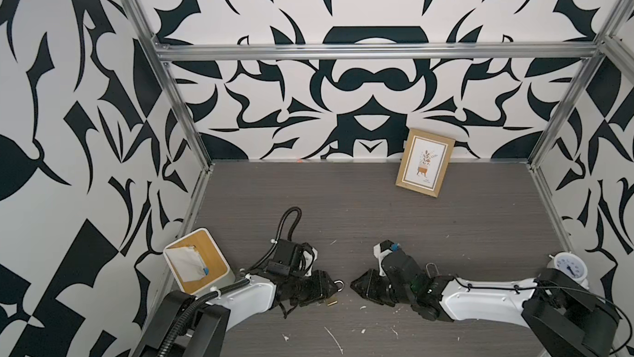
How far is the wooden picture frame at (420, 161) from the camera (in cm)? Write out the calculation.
Edges: (411, 190), (429, 132)
Actual size ≈ 19.5 cm
Apparent size = sqrt((429 - 411)^2 + (190 - 132)^2) = 61 px
Focal length ≈ 350 px
Distance from the camera = focal length * actual size / apparent size = 350 * 19.5 / 61 = 111.9 cm
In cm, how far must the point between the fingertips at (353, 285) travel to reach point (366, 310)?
8.1
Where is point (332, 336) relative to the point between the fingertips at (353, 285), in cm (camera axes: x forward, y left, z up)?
-1.3, 5.2, -12.2
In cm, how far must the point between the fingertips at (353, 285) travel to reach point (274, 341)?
23.6
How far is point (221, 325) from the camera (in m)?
0.47
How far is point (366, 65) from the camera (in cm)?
100.9
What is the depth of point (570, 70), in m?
1.02
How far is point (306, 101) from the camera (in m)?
1.10
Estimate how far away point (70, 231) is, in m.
0.71
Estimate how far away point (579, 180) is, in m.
1.06
